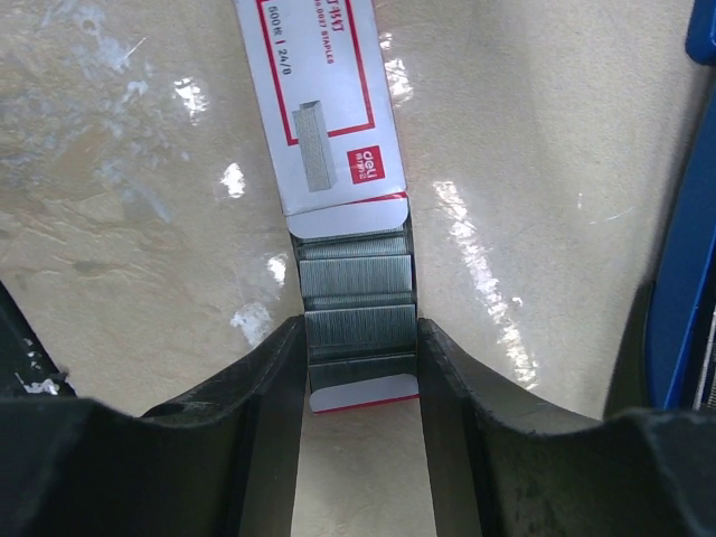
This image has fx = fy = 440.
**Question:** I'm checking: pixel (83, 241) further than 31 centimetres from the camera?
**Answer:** no

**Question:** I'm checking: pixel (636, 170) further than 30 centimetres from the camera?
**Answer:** no

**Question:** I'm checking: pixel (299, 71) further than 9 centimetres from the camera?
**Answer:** yes

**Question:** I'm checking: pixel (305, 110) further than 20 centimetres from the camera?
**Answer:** no

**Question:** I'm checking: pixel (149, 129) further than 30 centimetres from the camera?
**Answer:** no

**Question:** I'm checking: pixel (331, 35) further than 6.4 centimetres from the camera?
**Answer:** yes

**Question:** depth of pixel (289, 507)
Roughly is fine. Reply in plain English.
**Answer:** Pixel (289, 507) appears at a camera distance of 10 centimetres.

